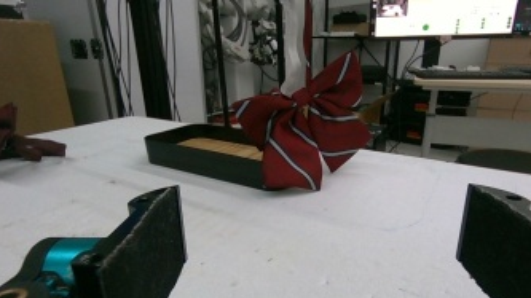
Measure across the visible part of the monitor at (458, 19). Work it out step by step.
Physical size: about 57.8 cm
Endpoints: (372, 19), (512, 19)
Size in the image = 512 - 372 = 140 px
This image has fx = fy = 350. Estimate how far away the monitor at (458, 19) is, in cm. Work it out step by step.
Distance = focal length * physical size / size in the image = 350 * 57.8 / 140 = 144.5 cm
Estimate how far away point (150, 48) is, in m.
1.383
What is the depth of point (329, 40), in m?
3.180
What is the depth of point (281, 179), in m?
0.325
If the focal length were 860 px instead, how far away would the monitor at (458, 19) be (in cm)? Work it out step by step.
Distance = focal length * physical size / size in the image = 860 * 57.8 / 140 = 355.1 cm
